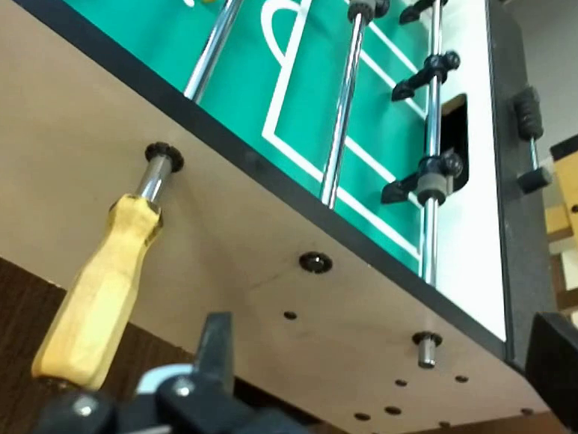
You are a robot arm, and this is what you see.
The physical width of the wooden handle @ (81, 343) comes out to 4 centimetres.
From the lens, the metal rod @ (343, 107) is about 56 centimetres away.
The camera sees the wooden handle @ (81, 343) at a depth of 29 centimetres.
